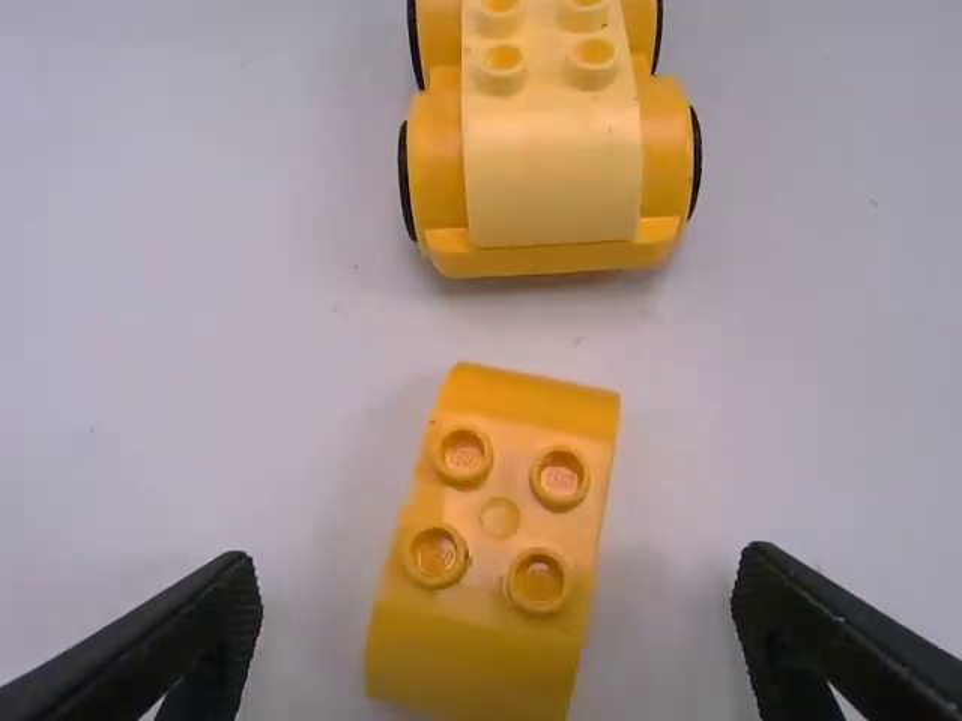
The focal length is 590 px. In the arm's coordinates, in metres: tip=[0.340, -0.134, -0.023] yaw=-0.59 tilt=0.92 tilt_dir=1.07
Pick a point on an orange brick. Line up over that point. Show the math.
Orange brick: pixel (496, 517)
Going straight down, the gripper lands at: (496, 578)
Error right in the image ≈ 0.001 m
Error up in the image ≈ 0.009 m
Image right, in the arm's axes = (cos(yaw), sin(yaw)) = (cos(-0.59), sin(-0.59)) = (0.831, -0.556)
Image up, in the arm's axes = (-sin(yaw), cos(yaw)) = (0.556, 0.831)
Move = error right × image right + error up × image up = 0.001 × (0.831, -0.556) + 0.009 × (0.556, 0.831) = (0.006, 0.007) m
Goal = tip + move = (0.340, -0.134) + (0.006, 0.007) = (0.346, -0.127) m
Distance to move = √(0.006² + 0.007²) = 0.009 m
Already lined up (within 0.02 m)? 0.009 < 0.02, so yes
